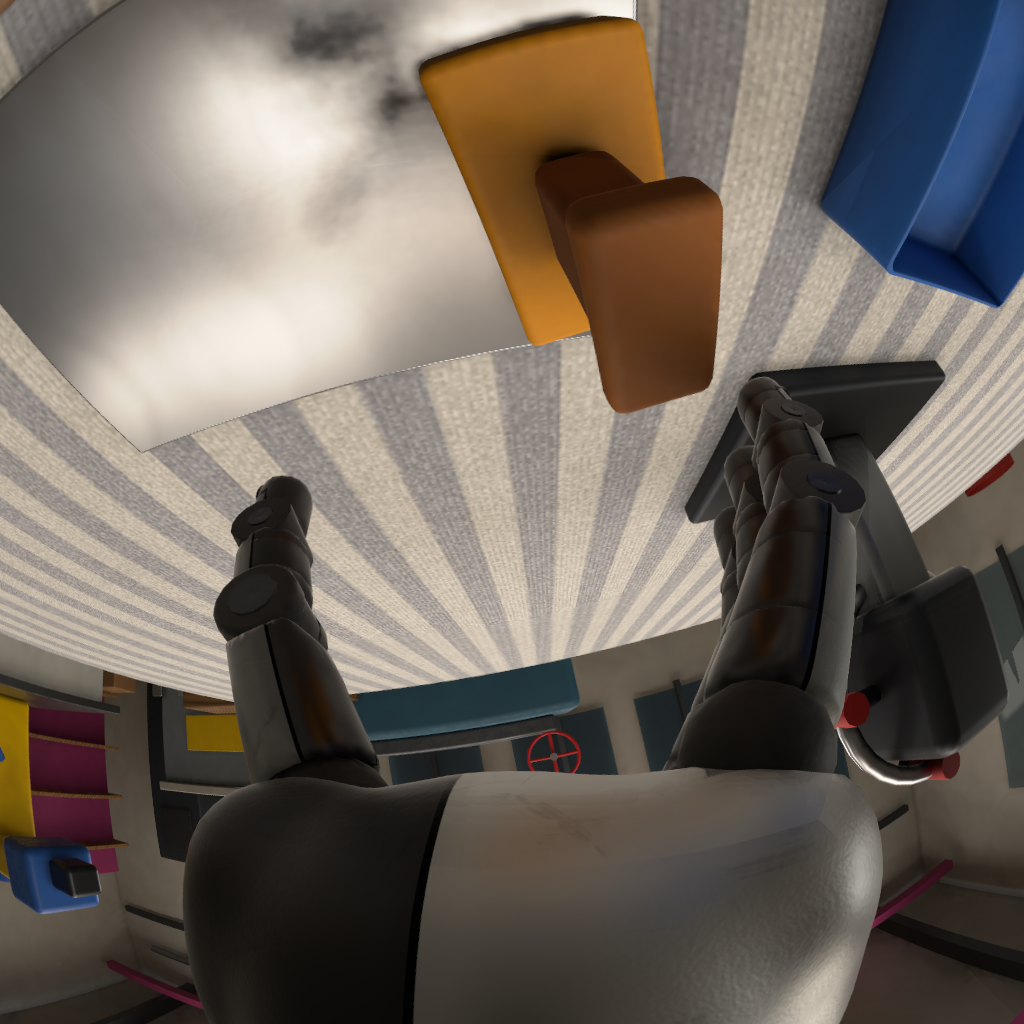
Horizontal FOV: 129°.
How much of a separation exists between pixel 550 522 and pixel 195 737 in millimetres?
3631

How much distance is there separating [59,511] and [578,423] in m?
0.447

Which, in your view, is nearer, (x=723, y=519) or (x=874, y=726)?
(x=723, y=519)

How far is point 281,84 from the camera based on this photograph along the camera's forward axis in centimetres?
8.9

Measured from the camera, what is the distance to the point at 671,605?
0.937 metres

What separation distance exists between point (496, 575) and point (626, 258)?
48.9 cm

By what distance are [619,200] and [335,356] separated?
0.172 metres

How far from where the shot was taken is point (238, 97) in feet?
0.285

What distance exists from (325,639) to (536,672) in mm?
2350

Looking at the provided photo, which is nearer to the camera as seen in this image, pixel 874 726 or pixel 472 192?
pixel 472 192

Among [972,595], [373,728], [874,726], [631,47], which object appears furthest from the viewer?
[373,728]

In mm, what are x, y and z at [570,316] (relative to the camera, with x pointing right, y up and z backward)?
(25, 83, -180)

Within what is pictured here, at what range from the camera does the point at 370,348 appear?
207 millimetres

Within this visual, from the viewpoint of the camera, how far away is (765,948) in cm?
1.8

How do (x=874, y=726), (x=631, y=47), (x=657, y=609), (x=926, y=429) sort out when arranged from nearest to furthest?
(x=631, y=47) → (x=874, y=726) → (x=926, y=429) → (x=657, y=609)

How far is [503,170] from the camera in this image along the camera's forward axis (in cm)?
11.8

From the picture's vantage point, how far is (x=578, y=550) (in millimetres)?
529

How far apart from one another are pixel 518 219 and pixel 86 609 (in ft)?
2.335

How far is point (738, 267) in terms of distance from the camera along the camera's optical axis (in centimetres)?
20.6

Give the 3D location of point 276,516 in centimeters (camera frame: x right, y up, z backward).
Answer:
(-6.5, -0.1, -11.3)

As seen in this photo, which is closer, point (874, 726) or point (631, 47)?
point (631, 47)

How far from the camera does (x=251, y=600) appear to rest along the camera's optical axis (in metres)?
0.085

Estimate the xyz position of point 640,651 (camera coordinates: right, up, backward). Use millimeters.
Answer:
(1258, -1366, -4194)
